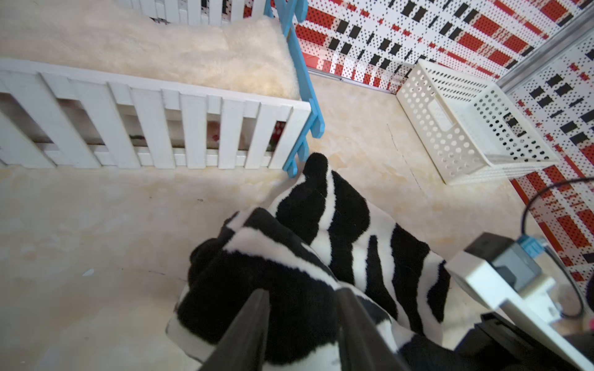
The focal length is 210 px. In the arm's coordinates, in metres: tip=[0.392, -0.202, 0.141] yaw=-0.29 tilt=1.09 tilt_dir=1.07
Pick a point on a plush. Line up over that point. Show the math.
Plush: at (83, 34)
Where the gripper would land: (249, 315)
Gap right in the image: about -0.181 m
Gap up in the image: about 0.189 m
Image right, in the arm's axes = (cos(yaw), sin(yaw)) = (cos(-0.29), sin(-0.29)) = (0.958, -0.286)
Image up, in the arm's axes = (-sin(yaw), cos(yaw)) = (0.286, 0.958)
Move = gap right * image right + gap up * image up = -0.181 * (0.958, -0.286) + 0.189 * (0.286, 0.958) = (-0.119, 0.233) m
Goal = tip + move = (0.392, -0.202) + (-0.119, 0.233) = (0.273, 0.031) m
Distance to move = sqrt((-0.119)^2 + 0.233^2) = 0.262 m
Lined up before moving (within 0.02 m)? 0.262 >= 0.02, so no
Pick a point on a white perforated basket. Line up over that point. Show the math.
White perforated basket: at (469, 153)
Where the gripper would land: (249, 315)
Gap right in the image: about 0.343 m
Gap up in the image: about 0.230 m
Image right, in the arm's axes = (cos(yaw), sin(yaw)) = (cos(-0.29), sin(-0.29)) = (0.958, -0.286)
Image up, in the arm's axes = (-sin(yaw), cos(yaw)) = (0.286, 0.958)
Move = gap right * image right + gap up * image up = 0.343 * (0.958, -0.286) + 0.230 * (0.286, 0.958) = (0.394, 0.122) m
Goal = tip + move = (0.392, -0.202) + (0.394, 0.122) = (0.786, -0.080) m
Distance to move = sqrt(0.394^2 + 0.122^2) = 0.412 m
Lined up before moving (within 0.02 m)? 0.412 >= 0.02, so no
